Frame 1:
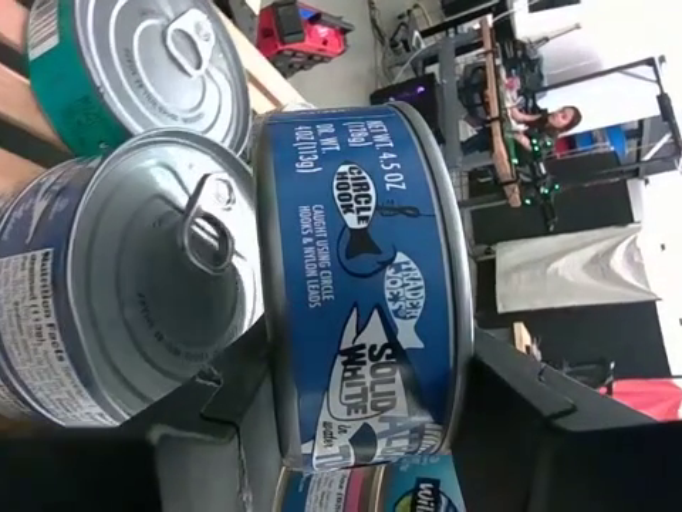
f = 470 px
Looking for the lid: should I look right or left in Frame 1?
left
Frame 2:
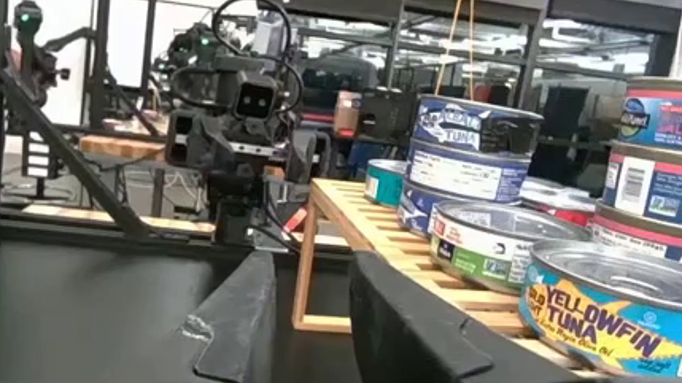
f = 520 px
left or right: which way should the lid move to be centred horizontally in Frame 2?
left
